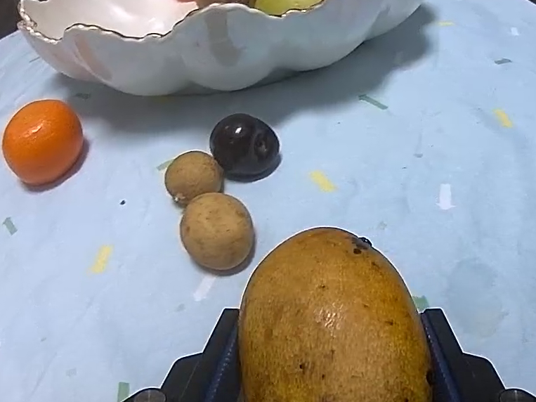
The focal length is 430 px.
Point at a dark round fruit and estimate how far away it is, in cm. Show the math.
Pixel: (244, 145)
Edge pixels: (210, 145), (279, 145)
Size in pixels = 279 − 210 = 69 px
Physical size ≈ 2.8 cm
Distance from the camera = focal length × physical size / size in pixels = 430 × 2.8 / 69 = 17.4 cm
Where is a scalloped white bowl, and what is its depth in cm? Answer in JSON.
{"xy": [151, 53], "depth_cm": 16.2}
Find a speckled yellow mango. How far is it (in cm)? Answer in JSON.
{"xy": [334, 357], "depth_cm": 9.0}
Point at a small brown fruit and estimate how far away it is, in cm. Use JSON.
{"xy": [194, 173], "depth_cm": 16.0}
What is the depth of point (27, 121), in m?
0.17
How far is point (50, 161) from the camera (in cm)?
17.4
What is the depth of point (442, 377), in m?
0.09
